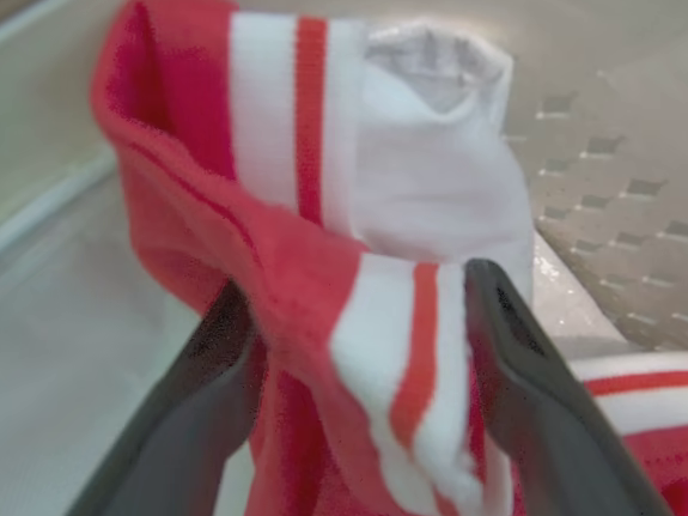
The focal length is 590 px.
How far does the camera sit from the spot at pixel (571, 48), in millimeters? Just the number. 109
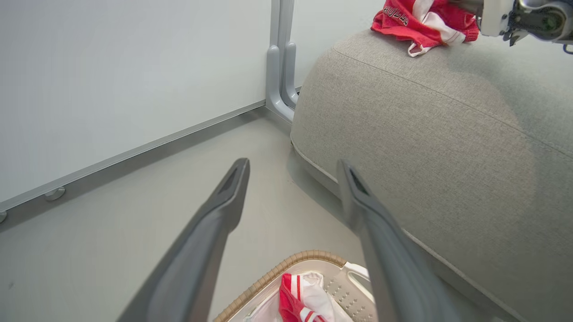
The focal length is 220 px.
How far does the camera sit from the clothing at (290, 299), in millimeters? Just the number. 279
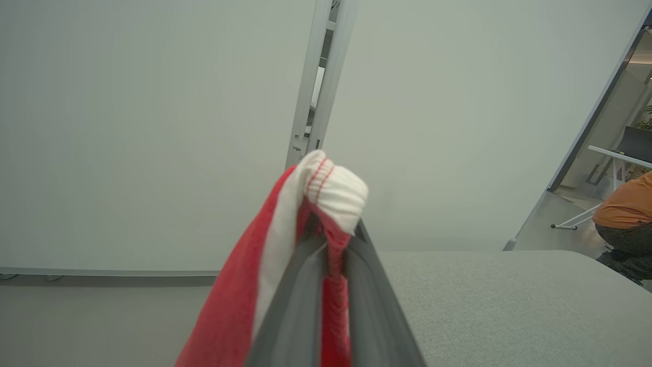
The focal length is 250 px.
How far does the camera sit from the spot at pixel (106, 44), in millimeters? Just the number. 438
